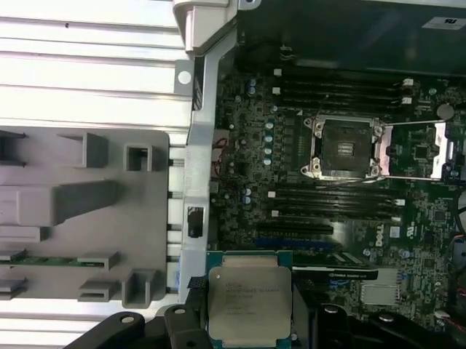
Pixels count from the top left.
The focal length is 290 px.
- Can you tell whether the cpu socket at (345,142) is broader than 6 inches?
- Nope.
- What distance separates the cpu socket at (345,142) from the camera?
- Around 13.2 inches.
